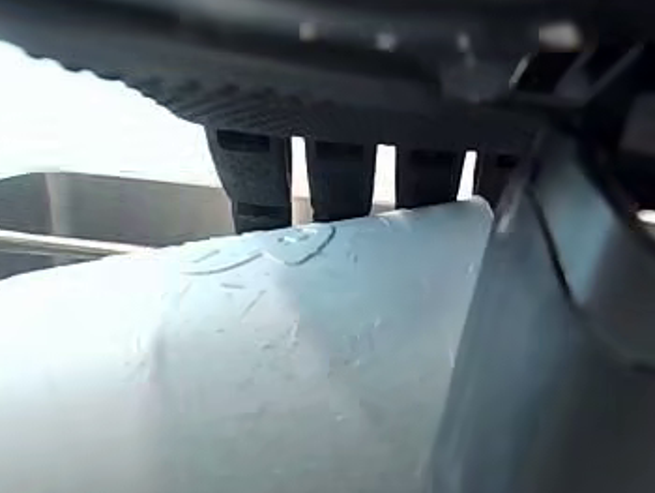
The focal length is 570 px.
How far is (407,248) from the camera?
107 millimetres

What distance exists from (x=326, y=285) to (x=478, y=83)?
5.6 cm

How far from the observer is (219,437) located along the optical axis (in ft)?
0.33

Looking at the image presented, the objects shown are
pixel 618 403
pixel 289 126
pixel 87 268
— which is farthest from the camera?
pixel 87 268

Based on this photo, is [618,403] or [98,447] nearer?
[618,403]

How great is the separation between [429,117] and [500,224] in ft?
0.06

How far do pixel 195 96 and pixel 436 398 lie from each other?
59mm

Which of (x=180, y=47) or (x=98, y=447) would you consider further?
(x=98, y=447)

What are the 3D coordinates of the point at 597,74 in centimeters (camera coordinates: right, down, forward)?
(2.7, -1.8, 5.5)

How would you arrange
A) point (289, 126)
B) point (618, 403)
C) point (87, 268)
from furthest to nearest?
point (87, 268) → point (289, 126) → point (618, 403)

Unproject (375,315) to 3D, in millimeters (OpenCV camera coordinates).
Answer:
(8, 13, 101)

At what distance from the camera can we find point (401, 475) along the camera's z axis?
0.10 meters

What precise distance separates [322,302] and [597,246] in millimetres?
63

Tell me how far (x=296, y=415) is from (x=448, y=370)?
0.089 feet

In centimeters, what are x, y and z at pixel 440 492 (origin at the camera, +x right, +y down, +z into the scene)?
(1.5, 3.2, 7.1)

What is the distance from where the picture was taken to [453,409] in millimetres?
69

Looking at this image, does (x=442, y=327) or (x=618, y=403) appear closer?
(x=618, y=403)

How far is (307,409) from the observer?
0.323 feet

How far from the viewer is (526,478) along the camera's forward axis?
58mm

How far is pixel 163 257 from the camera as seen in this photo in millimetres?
122

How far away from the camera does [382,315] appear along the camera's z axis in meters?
0.10

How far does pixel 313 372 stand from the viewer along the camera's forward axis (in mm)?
100
